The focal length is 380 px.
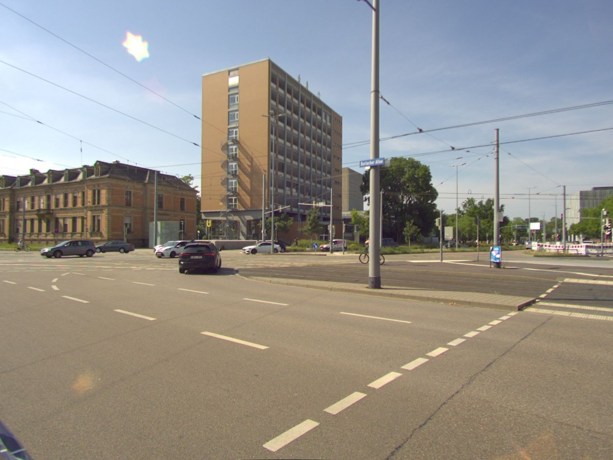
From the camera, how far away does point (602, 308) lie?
9601mm

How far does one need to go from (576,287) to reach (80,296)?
53.9ft

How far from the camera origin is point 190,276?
17061mm

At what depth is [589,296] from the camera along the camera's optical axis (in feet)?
39.5

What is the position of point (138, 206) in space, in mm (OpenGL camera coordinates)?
(-28594, 3859, -63900)

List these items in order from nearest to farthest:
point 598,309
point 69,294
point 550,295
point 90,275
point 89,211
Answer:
point 598,309 < point 69,294 < point 550,295 < point 90,275 < point 89,211

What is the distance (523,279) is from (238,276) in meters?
12.2

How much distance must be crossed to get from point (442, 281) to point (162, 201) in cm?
6091

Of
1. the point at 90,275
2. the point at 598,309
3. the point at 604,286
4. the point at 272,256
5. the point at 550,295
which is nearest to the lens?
the point at 598,309

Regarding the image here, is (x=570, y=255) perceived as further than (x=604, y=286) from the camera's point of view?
Yes

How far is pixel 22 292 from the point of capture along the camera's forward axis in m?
10.8

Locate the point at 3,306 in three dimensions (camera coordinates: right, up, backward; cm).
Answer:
(-678, -167, -826)

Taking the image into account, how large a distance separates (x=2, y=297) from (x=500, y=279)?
17708 millimetres

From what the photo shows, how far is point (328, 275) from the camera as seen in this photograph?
60.2 ft

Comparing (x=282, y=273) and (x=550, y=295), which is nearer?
(x=550, y=295)

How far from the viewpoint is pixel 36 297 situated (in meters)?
9.73

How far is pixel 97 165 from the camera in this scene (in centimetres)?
6028

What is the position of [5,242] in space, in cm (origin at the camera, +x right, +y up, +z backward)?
(-5854, -243, -7168)

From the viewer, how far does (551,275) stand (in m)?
17.8

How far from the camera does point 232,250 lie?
2328 inches

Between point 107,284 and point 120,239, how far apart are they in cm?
5249

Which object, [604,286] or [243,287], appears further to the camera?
[604,286]

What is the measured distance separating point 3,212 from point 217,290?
276ft
